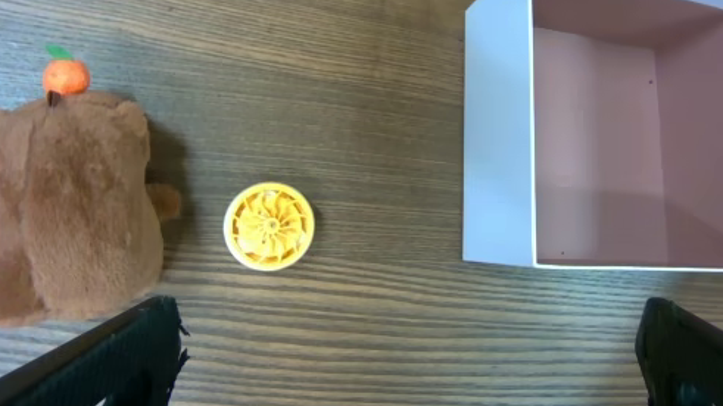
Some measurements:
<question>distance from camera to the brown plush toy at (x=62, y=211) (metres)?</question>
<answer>0.197 metres</answer>
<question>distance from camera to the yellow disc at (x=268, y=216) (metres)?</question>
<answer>0.275 metres</answer>
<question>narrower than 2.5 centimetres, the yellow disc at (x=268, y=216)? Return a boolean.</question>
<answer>False</answer>
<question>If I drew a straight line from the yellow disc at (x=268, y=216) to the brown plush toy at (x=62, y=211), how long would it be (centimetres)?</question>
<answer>10.1 centimetres</answer>
